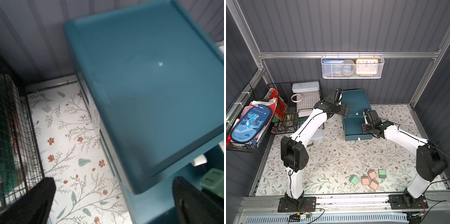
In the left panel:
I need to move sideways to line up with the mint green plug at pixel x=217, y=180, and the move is six inches right.
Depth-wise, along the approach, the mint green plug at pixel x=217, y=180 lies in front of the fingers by two inches.
